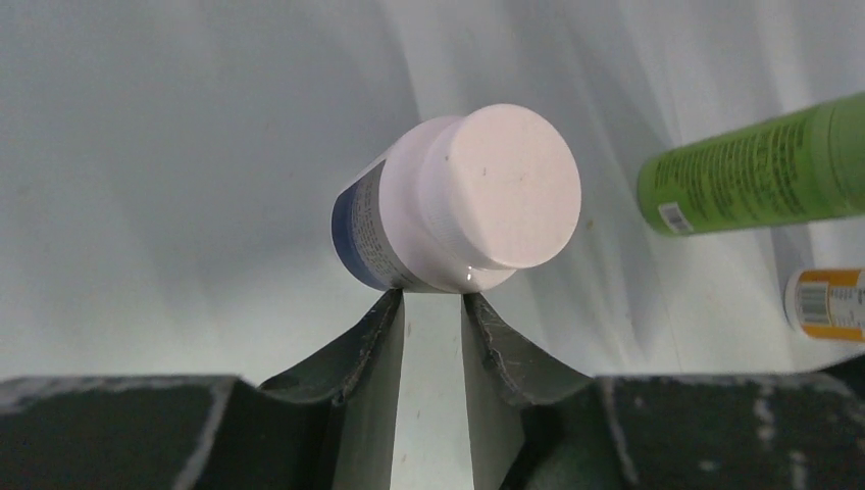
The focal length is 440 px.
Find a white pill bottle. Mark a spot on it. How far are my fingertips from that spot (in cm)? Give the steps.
Where the fingertips would meet: pixel (430, 302), depth ~ 14.9 cm
White pill bottle: pixel (455, 214), depth ~ 9.2 cm
Forward = object depth - fingertip depth = 9.2 - 14.9 = -5.7 cm
Right of the fingertips ~ 0.6 cm
Down from the fingertips ~ -2.5 cm
Distance = sqrt(forward**2 + right**2 + down**2) = sqrt((-5.7)**2 + 0.6**2 + (-2.5)**2) = 6.3 cm
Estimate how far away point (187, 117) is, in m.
0.151
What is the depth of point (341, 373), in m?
0.080
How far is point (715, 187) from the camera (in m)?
0.208
